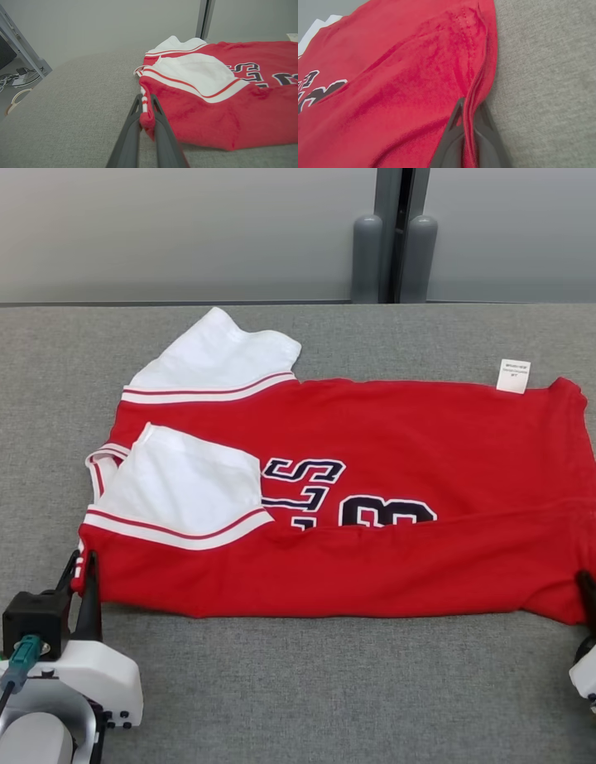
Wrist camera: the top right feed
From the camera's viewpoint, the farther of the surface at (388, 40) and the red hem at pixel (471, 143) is the surface at (388, 40).
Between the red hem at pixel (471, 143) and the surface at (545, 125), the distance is three centimetres.
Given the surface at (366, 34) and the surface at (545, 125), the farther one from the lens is the surface at (366, 34).
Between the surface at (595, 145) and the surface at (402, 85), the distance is eleven centimetres.
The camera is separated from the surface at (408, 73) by twelve centimetres.
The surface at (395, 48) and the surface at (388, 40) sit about three centimetres from each other.
